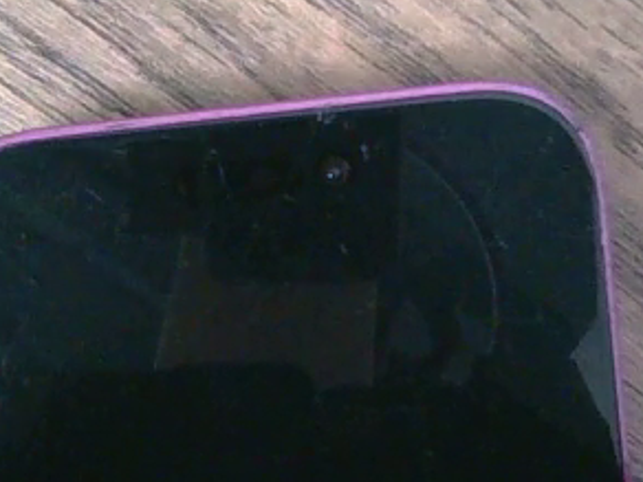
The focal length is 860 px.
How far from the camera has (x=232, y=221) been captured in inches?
3.58

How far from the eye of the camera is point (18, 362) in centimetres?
9.0

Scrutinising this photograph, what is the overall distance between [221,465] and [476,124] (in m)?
0.05

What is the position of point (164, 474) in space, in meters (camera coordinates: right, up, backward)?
(-0.017, -0.025, -0.092)

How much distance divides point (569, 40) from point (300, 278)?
0.140ft

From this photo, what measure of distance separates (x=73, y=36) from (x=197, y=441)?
0.05 metres

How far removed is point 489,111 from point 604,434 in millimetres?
37

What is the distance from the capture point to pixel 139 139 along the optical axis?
3.56 inches

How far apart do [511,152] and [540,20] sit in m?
0.02

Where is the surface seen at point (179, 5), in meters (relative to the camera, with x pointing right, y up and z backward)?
(-0.017, 0.027, -0.099)

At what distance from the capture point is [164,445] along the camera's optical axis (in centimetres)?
9.2

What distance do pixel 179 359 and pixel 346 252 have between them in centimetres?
2.1

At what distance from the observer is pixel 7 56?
0.321 ft

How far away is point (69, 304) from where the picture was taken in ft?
0.30

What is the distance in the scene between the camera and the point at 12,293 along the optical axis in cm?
9.0

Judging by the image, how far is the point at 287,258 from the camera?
9.1 centimetres

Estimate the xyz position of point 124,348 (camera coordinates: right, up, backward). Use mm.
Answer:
(-21, -11, -91)

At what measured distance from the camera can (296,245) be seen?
9.1 cm
